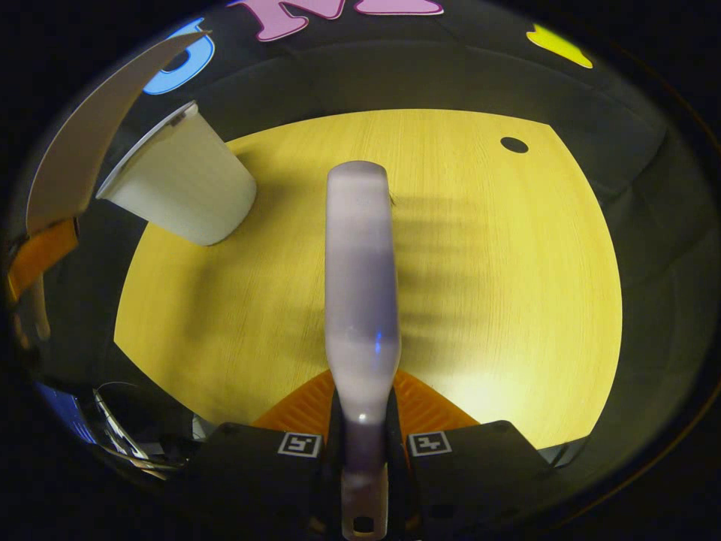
**what depth is the yellow desktop at <500, 301> at
Give it in centimetres. Roughly is fine. Leave out the unit.**
19

**Depth comparison between the bin at <185, 184> and the lilac broom at <361, 278>: which is farther?**
bin

**Tell which is farther away: the surface at <270, 420> or the surface at <245, 242>.**
surface at <245, 242>

**Measure the lilac broom at <361, 278> to the bin at <185, 184>, straight line. Give it in centimetres. Roughly is fine. Leave out the unit.**
23

**How far does the camera sit from the surface at <402, 178>? Give it in centimetres. Roughly is fine. Leave out the unit.**
25

**Report the depth value at the surface at <357, 287>. Give it in centimetres. Roughly is fine. Leave out the unit.**
10

